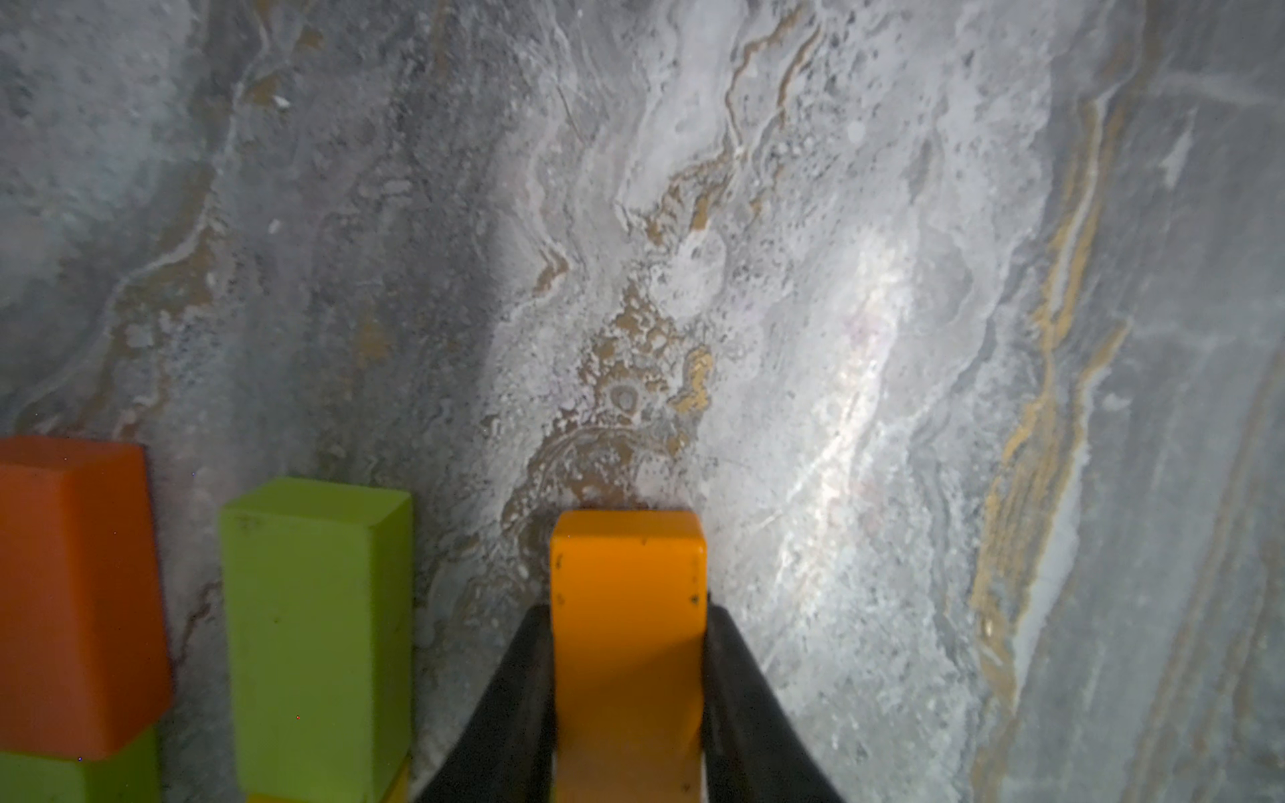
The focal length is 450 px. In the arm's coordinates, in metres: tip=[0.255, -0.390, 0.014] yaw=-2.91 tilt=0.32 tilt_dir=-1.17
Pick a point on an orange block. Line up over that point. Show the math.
Orange block: at (626, 561)
Where the gripper would land: (633, 634)
Gap right in the image ≈ -0.001 m
Gap up in the image ≈ 0.023 m
Image right, in the arm's axes = (cos(yaw), sin(yaw)) = (cos(-2.91), sin(-2.91)) = (-0.973, -0.230)
Image up, in the arm's axes = (-sin(yaw), cos(yaw)) = (0.230, -0.973)
Move = gap right × image right + gap up × image up = -0.001 × (-0.973, -0.230) + 0.023 × (0.230, -0.973) = (0.006, -0.022) m
Goal = tip + move = (0.255, -0.390) + (0.006, -0.022) = (0.261, -0.412) m
Length of the move = √(0.006² + (-0.022)²) = 0.023 m
Lined up before moving (within 0.02 m)? 0.023 ≥ 0.02, so no
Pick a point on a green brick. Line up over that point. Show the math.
Green brick: at (314, 539)
Where the gripper would land: (633, 634)
Gap right in the image ≈ -0.057 m
Gap up in the image ≈ 0.026 m
Image right, in the arm's axes = (cos(yaw), sin(yaw)) = (cos(-2.91), sin(-2.91)) = (-0.973, -0.230)
Image up, in the arm's axes = (-sin(yaw), cos(yaw)) = (0.230, -0.973)
Move = gap right × image right + gap up × image up = -0.057 × (-0.973, -0.230) + 0.026 × (0.230, -0.973) = (0.061, -0.012) m
Goal = tip + move = (0.255, -0.390) + (0.061, -0.012) = (0.316, -0.402) m
Length of the move = √(0.061² + (-0.012)²) = 0.062 m
Lined up before moving (within 0.02 m)? 0.062 ≥ 0.02, so no
